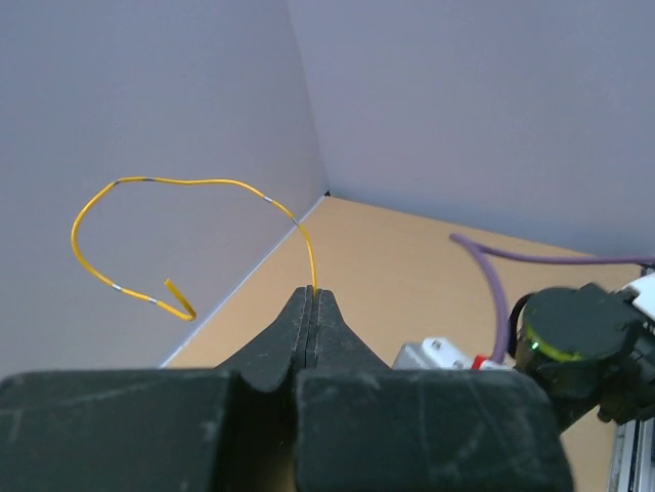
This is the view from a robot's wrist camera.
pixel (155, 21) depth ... 23.1 inches
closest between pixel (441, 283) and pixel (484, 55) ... Pixel (484, 55)
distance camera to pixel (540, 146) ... 28.3 inches
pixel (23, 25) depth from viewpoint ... 18.2 inches
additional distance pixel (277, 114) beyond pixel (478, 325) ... 5.8 inches
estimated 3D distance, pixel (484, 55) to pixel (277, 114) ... 16.5 inches
